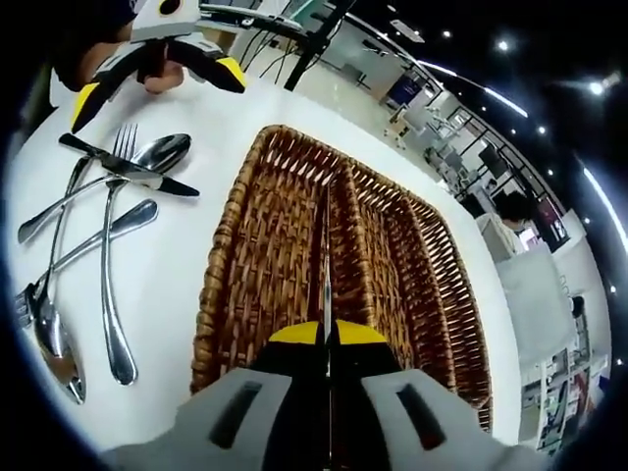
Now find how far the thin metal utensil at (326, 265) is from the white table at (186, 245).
0.105 meters.

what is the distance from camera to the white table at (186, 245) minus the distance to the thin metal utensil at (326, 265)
-0.039 meters.

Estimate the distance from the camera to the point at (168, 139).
0.126 meters.

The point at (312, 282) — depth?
0.148 meters.

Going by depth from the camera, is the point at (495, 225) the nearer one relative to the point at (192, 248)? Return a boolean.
False

